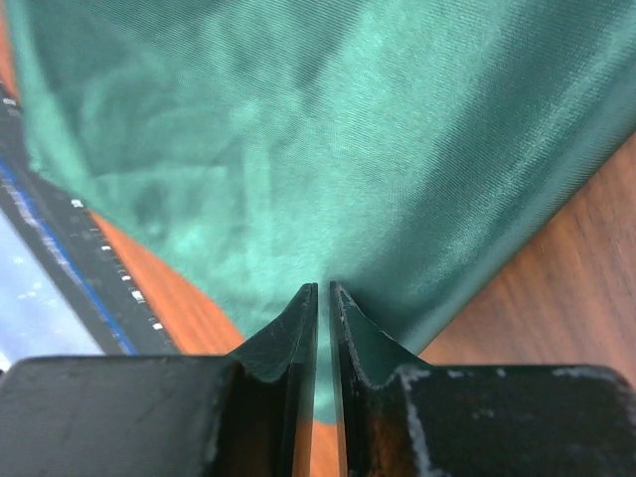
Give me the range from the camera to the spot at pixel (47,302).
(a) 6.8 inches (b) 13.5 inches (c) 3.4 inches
(b)
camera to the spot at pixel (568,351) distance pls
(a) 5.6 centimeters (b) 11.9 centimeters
(b)
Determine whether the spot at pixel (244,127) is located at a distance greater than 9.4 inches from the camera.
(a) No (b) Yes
(a)
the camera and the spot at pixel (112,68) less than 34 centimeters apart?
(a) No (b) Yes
(b)
